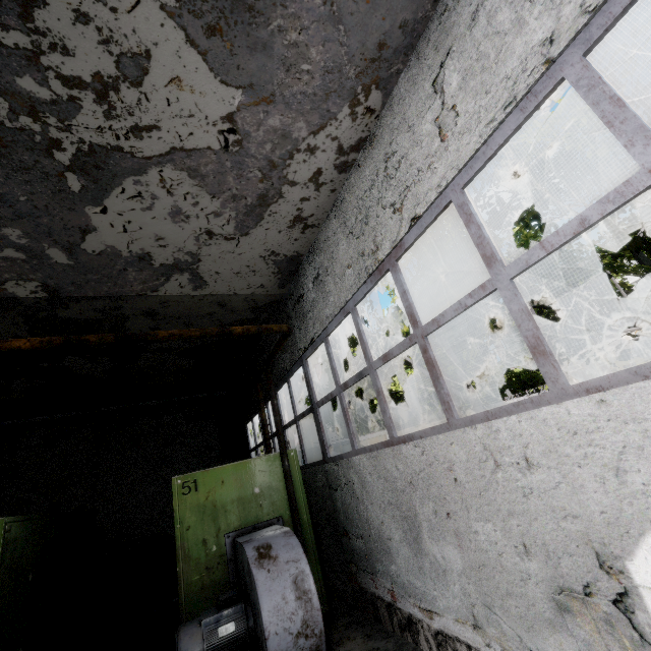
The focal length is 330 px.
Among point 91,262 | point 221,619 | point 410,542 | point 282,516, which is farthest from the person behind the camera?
point 91,262

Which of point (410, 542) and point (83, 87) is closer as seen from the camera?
point (83, 87)

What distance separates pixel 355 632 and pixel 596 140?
31.7 feet

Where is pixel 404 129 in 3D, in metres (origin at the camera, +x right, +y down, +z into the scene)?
(1.03, -2.55, 4.24)

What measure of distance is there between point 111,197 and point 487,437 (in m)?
5.92

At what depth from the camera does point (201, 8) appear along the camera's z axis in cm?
319

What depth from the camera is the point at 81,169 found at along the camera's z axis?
433 cm

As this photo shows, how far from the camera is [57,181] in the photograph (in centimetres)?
440

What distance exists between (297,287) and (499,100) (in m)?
5.48

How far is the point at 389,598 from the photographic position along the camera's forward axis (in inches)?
203

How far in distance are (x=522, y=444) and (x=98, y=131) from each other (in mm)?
5850

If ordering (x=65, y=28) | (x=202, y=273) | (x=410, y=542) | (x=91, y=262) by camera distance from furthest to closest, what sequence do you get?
(x=202, y=273) → (x=91, y=262) → (x=410, y=542) → (x=65, y=28)

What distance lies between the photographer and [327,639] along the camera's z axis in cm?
541

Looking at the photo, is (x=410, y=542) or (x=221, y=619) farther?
(x=410, y=542)

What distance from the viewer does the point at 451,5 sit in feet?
11.5

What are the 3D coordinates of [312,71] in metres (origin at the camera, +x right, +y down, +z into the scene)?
(-0.15, -3.08, 3.95)

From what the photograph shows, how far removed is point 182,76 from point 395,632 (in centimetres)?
815

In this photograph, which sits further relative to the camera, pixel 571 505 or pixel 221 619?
pixel 221 619

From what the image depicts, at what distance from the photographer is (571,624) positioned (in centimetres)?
276

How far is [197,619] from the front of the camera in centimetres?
383

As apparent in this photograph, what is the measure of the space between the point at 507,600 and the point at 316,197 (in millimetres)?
6006

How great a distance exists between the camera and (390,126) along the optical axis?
14.7 feet

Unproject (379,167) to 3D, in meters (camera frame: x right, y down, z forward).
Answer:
(0.79, -2.31, 4.75)
